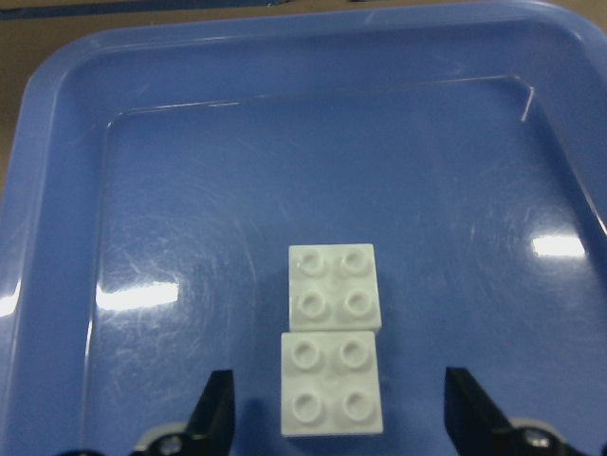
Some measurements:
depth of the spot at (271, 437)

15.4 centimeters

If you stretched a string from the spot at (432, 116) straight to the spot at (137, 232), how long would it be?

15.1 centimeters

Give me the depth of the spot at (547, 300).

17.9 centimeters

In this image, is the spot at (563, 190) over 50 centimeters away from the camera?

No

